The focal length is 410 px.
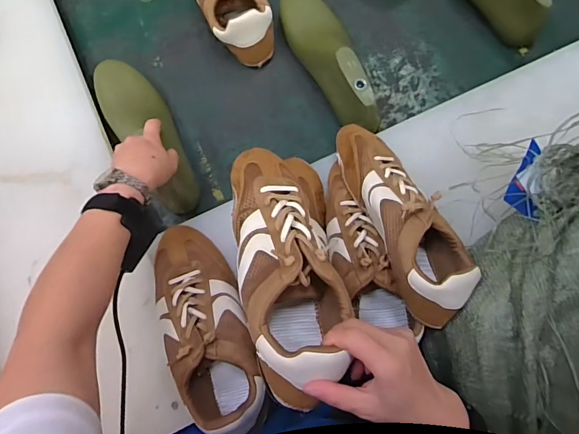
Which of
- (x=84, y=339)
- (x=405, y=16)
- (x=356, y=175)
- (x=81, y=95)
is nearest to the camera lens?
(x=84, y=339)

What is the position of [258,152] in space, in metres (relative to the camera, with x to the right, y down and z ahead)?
(-0.035, -0.072, 0.464)

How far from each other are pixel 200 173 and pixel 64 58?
11.05 inches

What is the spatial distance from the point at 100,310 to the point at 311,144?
15.54 inches

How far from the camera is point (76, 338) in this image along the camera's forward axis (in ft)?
1.139

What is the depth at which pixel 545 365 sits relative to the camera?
1.335 ft

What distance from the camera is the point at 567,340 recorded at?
386 millimetres

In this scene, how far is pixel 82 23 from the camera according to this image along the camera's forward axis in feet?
2.367

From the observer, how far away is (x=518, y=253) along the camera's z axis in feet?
1.460

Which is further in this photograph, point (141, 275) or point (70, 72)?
point (70, 72)

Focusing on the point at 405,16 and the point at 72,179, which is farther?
the point at 405,16

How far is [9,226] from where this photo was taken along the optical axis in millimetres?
584

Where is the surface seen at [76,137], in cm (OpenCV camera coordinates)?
(-31.7, -11.8, 61.8)

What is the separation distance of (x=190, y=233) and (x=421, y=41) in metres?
0.484

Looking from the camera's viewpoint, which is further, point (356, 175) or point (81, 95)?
point (81, 95)

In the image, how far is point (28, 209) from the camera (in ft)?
1.938

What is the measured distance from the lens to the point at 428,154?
598 mm

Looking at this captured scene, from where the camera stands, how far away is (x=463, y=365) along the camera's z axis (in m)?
0.449

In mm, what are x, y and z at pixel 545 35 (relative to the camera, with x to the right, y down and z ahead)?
(412, -293, 668)

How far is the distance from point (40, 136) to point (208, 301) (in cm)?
36.9

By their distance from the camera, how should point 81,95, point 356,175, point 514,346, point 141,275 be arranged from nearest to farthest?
point 514,346 → point 356,175 → point 141,275 → point 81,95

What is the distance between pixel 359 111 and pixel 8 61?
0.548m

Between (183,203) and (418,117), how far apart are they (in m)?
0.365
